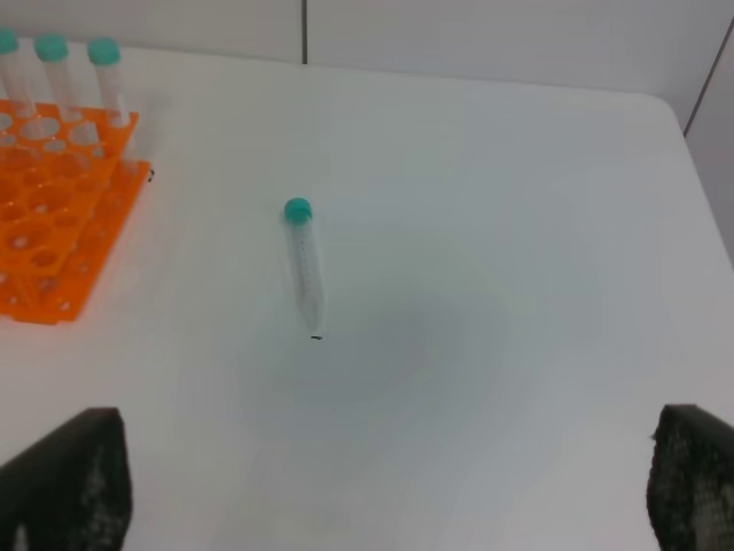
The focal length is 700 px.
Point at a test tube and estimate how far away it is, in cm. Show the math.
Location: (52, 51)
Endpoints: (48, 35), (69, 122)
Apparent span = sqrt((69 - 48)^2 + (122 - 35)^2) = 89 px
Physical span: about 6.4 cm
Depth = focal length * physical span / apparent span = 700 * 6.4 / 89 = 50.3 cm
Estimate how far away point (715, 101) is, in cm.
67.1
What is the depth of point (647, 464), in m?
0.42
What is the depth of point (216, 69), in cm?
66.6
